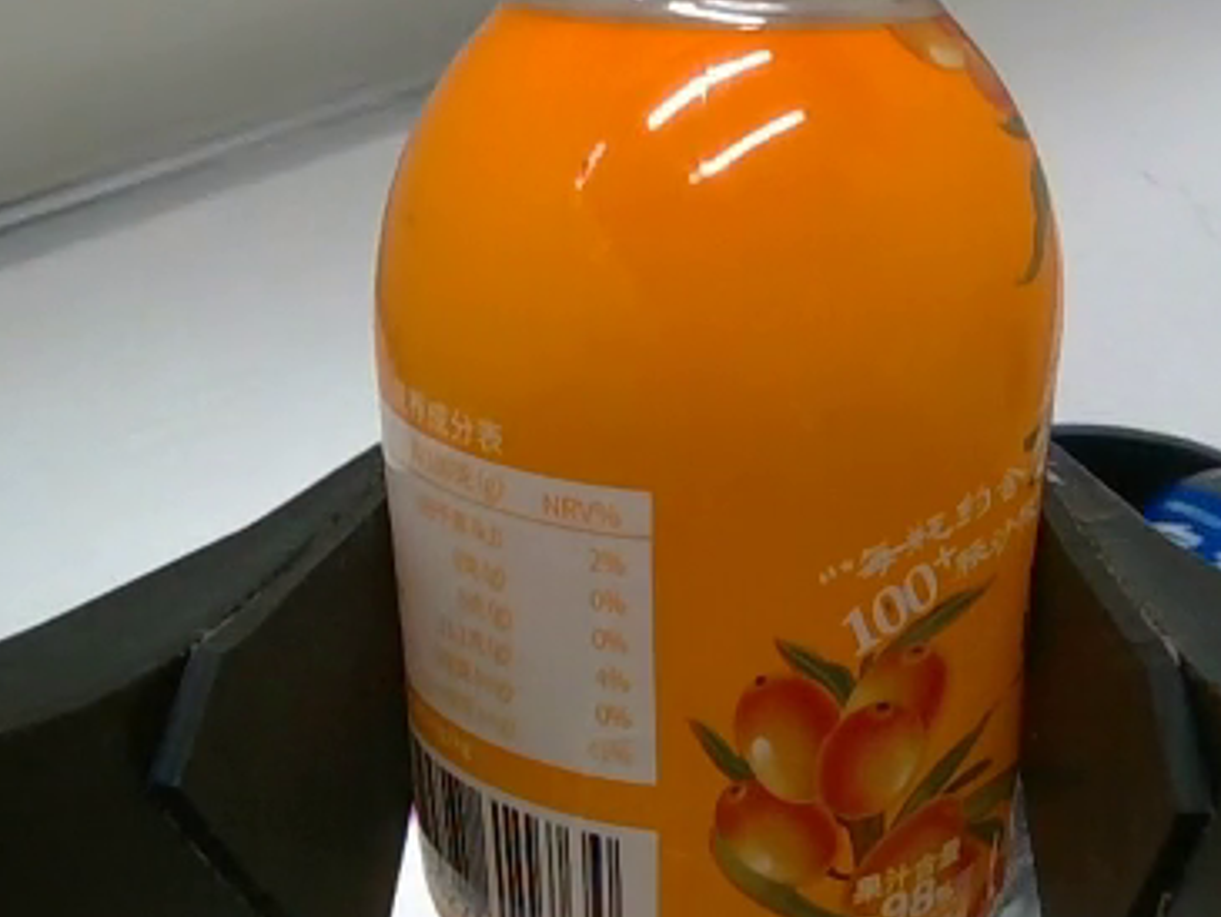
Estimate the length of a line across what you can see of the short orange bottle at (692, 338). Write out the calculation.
Real size: about 5.4 cm
Opposite edges: (379, 338), (1055, 338)
Size in pixels = 1055 - 379 = 676 px
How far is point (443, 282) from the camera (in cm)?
9.7
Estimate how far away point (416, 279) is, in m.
0.099
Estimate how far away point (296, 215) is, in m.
0.646
